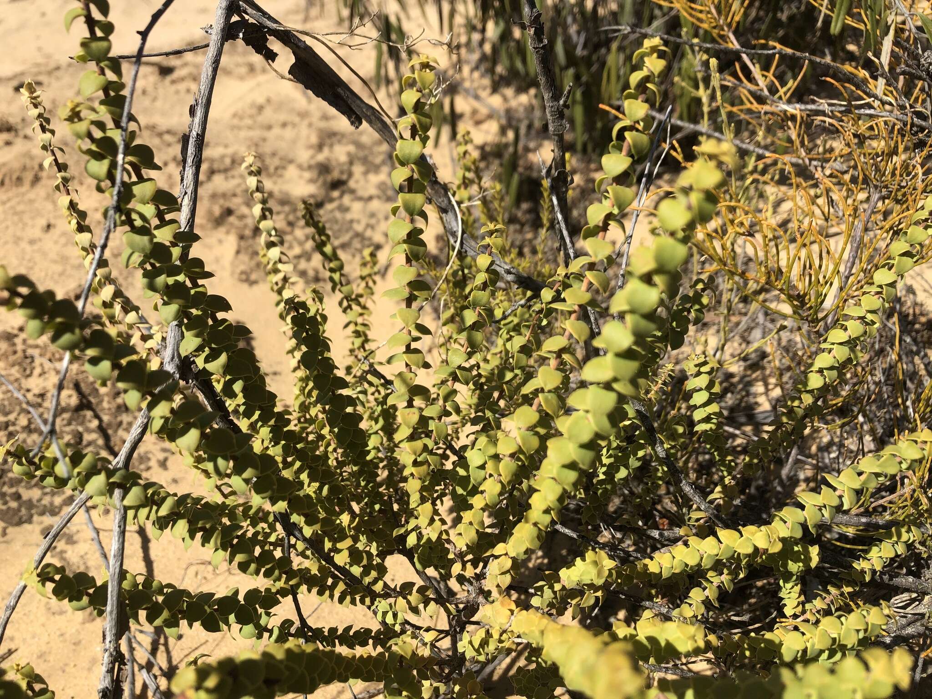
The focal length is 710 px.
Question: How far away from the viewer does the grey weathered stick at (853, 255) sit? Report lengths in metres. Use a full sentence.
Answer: The estimated depth of the grey weathered stick at (853, 255) from the camera is 0.566 meters.

